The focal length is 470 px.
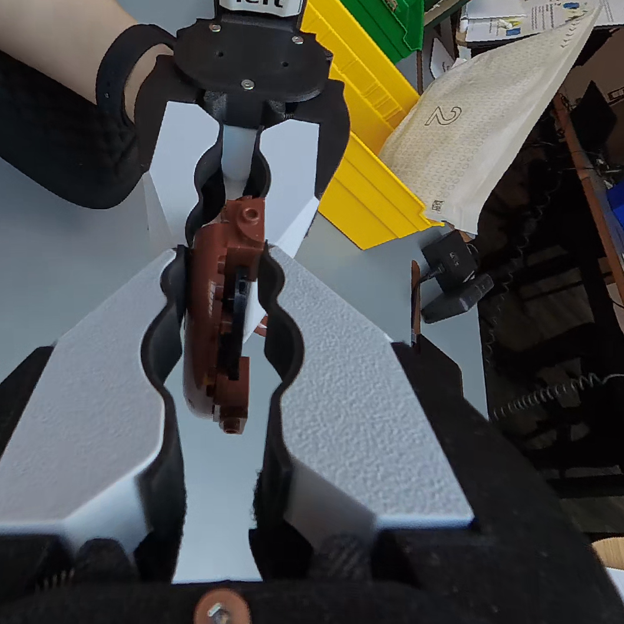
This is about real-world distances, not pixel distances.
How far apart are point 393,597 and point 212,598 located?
0.020 meters

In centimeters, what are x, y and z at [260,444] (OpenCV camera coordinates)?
(-4.7, 10.5, 38.7)

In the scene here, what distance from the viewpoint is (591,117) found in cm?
236.6

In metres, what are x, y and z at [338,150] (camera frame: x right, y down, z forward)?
(0.008, -0.069, 0.201)

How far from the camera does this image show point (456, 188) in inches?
20.21

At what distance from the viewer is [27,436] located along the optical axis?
0.069 meters

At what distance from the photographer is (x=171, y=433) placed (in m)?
0.075

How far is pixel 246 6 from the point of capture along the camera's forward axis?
0.703ft

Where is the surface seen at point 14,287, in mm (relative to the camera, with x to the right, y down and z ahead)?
(-190, -16, 271)

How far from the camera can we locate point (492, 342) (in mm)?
2845

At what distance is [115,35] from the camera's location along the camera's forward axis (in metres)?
0.275

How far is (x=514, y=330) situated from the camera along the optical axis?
3134 millimetres

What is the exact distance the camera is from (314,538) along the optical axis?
0.250 feet
